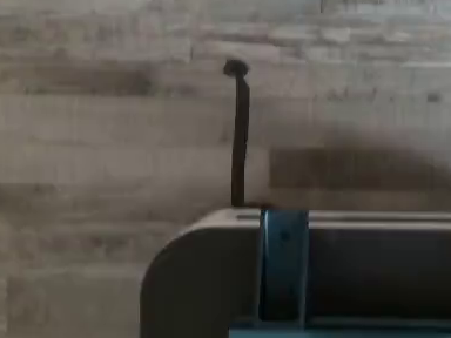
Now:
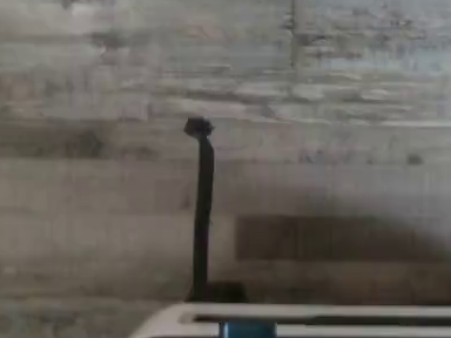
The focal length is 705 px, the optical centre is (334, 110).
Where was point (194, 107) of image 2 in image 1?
[232, 49]
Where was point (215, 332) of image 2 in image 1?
[256, 223]
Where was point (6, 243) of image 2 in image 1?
[64, 172]
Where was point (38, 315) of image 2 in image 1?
[92, 236]
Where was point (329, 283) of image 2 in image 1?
[355, 210]
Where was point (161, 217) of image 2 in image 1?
[202, 149]
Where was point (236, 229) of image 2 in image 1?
[270, 160]
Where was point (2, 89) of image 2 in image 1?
[59, 33]
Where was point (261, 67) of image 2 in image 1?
[292, 12]
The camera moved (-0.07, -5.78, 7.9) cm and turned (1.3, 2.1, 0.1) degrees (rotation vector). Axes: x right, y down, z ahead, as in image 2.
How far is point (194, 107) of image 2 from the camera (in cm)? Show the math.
In image 1: (232, 49)
Lens distortion: small
Corrected for the turn = (232, 49) rotated by (-1.3, -2.1, -0.1) degrees = (206, 65)
Disparity in y = 65 − 107 = -42 px
Pixels from centre = 65 − 110 = -45 px
Depth = (focal length × move down − pixels from centre × move ahead) / disparity = (705 × (-5.78) − (-45) × 7.9) / (-42) = (-4074.9 − (-355.5)) / (-42) = -3719.4 / (-42) = 88.6 cm
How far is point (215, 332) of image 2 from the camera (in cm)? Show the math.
In image 1: (256, 223)
Lens distortion: small
Corrected for the turn = (256, 223) rotated by (-1.3, -2.1, -0.1) degrees = (230, 240)
Disparity in y = 240 − 332 = -92 px
Pixels from centre = 240 − 110 = 130 px
Depth = (focal length × move down − pixels from centre × move ahead) / disparity = (705 × (-5.78) − 130 × 7.9) / (-92) = (-4074.9 − 1027) / (-92) = -5101.9 / (-92) = 55.5 cm
